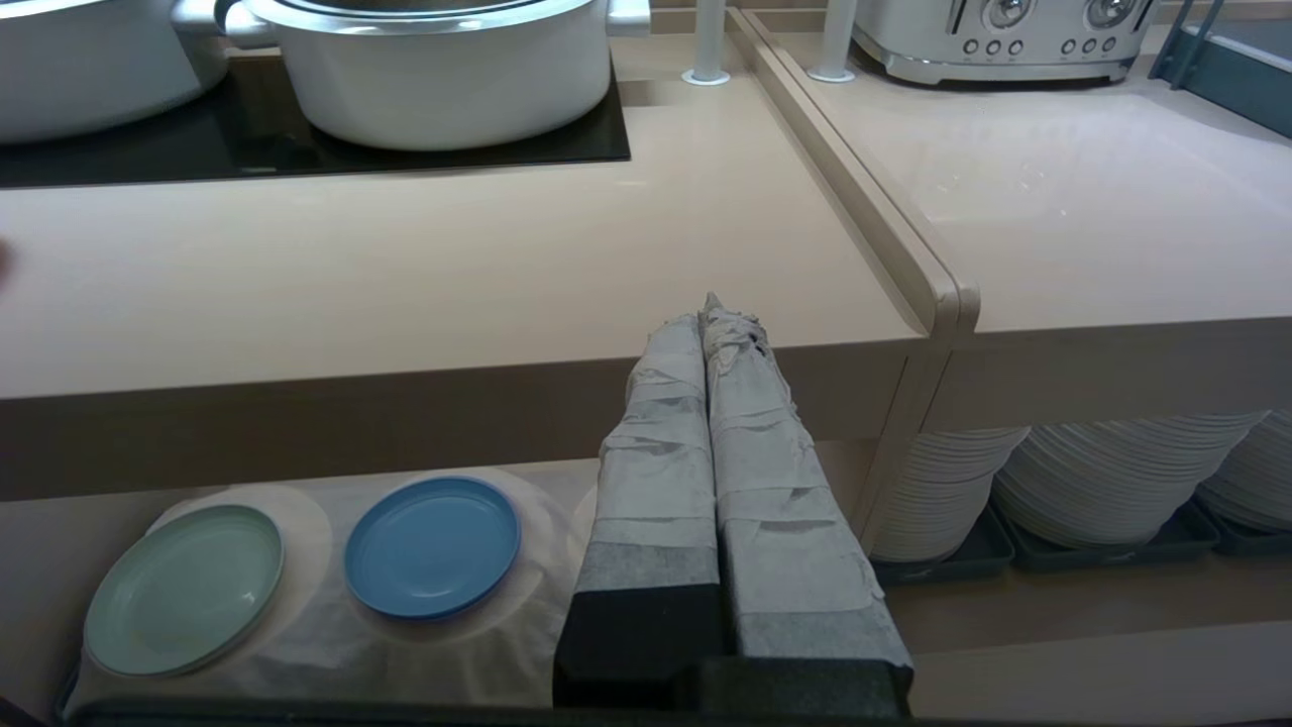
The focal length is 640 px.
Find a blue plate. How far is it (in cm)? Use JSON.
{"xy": [432, 546], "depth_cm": 73.7}
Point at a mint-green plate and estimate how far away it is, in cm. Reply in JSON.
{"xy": [186, 589], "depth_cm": 70.4}
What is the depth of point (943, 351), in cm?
39.6
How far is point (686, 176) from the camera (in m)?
0.551
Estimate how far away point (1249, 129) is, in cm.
62.2
